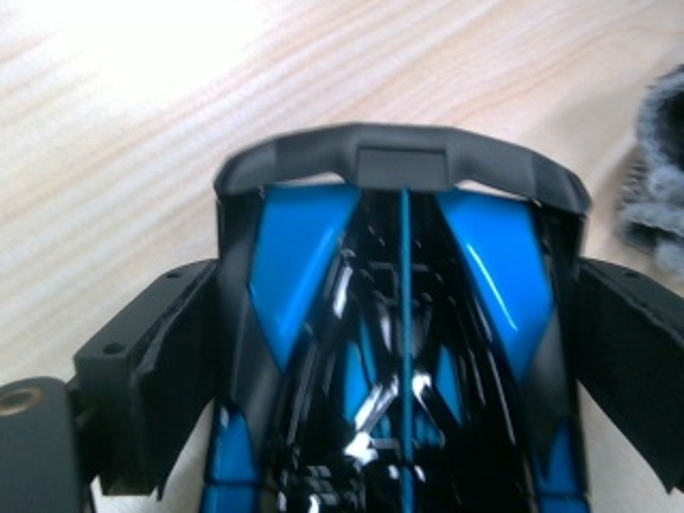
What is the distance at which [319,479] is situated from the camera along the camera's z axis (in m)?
0.07

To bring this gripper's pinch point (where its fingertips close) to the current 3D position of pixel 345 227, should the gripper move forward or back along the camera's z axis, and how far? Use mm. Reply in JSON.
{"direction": "back", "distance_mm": 37}

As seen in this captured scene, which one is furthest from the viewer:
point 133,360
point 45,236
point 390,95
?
point 390,95

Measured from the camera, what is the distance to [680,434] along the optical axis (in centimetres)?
6.1

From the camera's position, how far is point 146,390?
62mm

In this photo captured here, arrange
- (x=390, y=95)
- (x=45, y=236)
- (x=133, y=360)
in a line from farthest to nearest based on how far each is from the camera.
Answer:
(x=390, y=95) > (x=45, y=236) > (x=133, y=360)

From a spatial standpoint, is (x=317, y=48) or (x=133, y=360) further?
(x=317, y=48)

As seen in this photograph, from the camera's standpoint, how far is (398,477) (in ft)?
0.22

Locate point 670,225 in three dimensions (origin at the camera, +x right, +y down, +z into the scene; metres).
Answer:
(0.078, -0.007, 0.108)

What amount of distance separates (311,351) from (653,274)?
0.10 m

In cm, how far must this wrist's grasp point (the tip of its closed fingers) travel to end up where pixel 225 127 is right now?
6.4

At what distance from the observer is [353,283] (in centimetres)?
7.5

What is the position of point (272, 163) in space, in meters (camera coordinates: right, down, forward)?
(-0.012, -0.016, 0.078)

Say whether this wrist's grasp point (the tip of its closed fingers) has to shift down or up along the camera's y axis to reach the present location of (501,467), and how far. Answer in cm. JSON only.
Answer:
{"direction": "down", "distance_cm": 2.4}

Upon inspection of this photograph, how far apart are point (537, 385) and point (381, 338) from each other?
0.03 metres

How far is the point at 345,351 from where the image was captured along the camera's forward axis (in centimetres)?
7.2

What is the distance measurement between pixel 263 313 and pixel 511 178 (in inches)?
1.89

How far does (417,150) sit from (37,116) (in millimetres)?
111

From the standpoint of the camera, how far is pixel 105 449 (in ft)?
0.20

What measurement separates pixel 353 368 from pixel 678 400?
4.5cm

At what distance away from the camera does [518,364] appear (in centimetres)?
7.2

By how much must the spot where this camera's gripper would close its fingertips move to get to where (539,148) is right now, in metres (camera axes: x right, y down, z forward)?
(0.045, -0.038, 0.017)

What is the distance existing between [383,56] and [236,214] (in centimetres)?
9.0

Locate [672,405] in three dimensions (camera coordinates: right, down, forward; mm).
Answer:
(45, 20, 62)

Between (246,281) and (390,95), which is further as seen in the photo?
(390,95)

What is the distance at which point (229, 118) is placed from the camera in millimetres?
131

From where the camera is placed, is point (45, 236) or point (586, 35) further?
point (586, 35)
